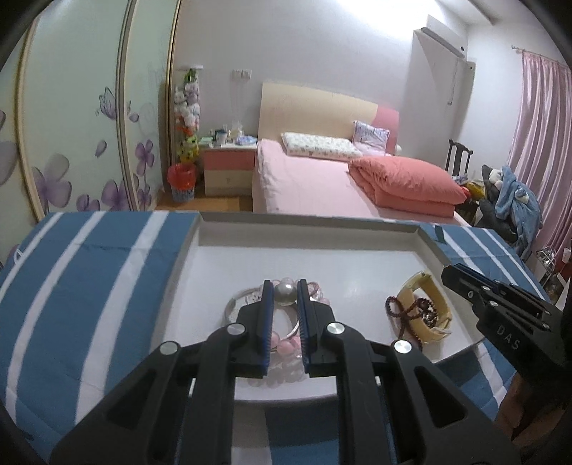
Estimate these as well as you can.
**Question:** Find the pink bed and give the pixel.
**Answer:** (315, 186)

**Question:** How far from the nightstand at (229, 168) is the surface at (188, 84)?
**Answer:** 0.86 meters

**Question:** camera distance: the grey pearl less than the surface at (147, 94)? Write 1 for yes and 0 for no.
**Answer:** 1

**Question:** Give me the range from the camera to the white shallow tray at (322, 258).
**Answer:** 0.27 meters

